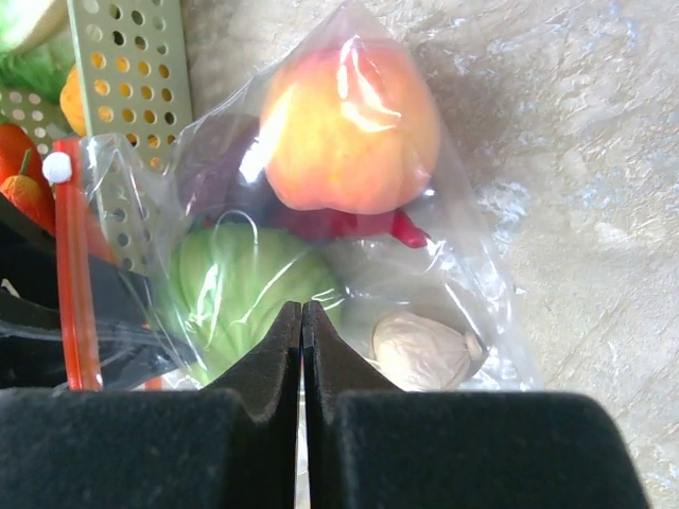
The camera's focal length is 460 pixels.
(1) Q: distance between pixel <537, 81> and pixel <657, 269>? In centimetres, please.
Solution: 9.0 centimeters
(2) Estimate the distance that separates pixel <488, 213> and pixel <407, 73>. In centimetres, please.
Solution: 7.9 centimeters
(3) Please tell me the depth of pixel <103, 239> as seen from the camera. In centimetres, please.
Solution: 19.3 centimeters
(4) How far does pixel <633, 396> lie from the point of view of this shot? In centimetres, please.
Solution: 19.8 centimeters
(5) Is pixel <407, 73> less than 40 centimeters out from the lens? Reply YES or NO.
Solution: YES
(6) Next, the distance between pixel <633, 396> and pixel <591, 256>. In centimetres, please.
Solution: 6.1 centimeters
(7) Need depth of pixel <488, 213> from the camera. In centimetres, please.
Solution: 21.9 centimeters
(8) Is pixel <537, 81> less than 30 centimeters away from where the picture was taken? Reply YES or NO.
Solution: YES
